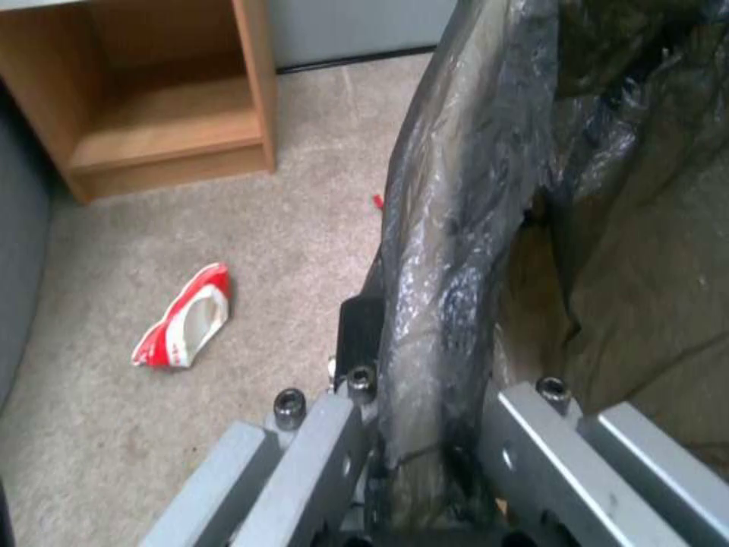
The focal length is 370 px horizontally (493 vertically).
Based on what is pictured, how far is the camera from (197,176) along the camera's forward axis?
0.79 m

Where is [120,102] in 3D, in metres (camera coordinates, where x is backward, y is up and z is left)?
(-0.833, 0.294, 0.545)

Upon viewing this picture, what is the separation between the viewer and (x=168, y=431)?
1.716ft

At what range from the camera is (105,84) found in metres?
0.87

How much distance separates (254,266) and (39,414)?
0.35m

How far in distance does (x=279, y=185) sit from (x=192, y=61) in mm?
405

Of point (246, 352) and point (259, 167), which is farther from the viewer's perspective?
point (259, 167)

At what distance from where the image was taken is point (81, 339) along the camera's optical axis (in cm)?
60.4

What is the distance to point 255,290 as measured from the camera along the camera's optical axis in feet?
2.06

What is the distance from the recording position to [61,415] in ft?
1.77

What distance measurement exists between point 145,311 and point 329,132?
1.537ft

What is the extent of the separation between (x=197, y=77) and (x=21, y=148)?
36.4 cm

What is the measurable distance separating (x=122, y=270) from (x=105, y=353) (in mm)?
135

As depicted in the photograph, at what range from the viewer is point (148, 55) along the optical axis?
3.018 ft

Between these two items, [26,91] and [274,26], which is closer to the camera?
[26,91]

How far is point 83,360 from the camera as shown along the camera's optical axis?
1.918 feet

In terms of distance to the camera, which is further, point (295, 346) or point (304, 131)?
point (304, 131)

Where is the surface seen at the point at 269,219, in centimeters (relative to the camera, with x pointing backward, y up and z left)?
(-71.3, 8.2, 17.7)

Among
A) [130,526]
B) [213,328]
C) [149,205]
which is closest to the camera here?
[130,526]

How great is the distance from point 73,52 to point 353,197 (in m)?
0.63

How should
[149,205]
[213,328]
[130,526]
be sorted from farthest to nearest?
[149,205]
[213,328]
[130,526]

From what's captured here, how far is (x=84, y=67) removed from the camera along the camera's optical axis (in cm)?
80.2

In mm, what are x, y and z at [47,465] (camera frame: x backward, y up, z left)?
(-504, -193, 429)
